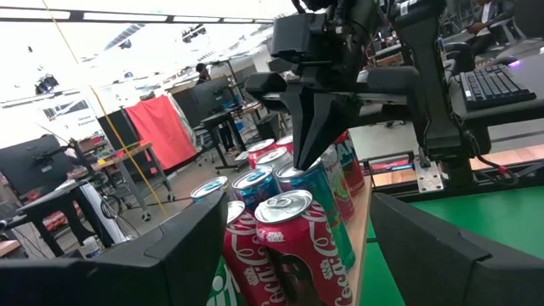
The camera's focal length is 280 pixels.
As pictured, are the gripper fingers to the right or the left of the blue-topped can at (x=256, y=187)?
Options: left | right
right
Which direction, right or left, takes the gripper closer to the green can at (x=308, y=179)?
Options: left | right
right
